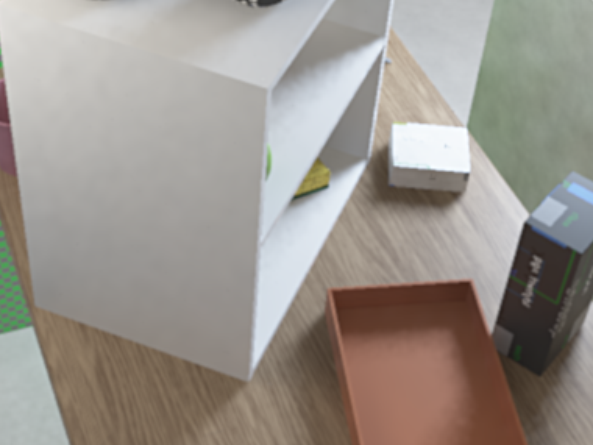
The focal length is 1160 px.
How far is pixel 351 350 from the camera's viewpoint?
43.46 inches

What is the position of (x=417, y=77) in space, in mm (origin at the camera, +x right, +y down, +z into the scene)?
(148, -178, 1416)

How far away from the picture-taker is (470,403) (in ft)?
3.505

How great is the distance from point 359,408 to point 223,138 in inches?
12.28

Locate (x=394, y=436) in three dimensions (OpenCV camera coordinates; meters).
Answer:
(0.087, 0.191, 1.038)

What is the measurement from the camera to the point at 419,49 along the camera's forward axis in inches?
113.94

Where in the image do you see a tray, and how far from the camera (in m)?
[425,392], 1.074 m

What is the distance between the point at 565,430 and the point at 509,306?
4.86 inches

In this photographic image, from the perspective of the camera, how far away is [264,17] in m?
0.894

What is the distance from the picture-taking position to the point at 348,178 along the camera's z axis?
49.82 inches

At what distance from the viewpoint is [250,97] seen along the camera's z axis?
84.4cm

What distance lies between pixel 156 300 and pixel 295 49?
292mm

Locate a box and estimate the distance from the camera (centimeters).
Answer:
(556, 272), 100.8 centimeters

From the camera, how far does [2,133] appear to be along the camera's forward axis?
46.91 inches

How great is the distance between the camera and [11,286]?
6.897 ft
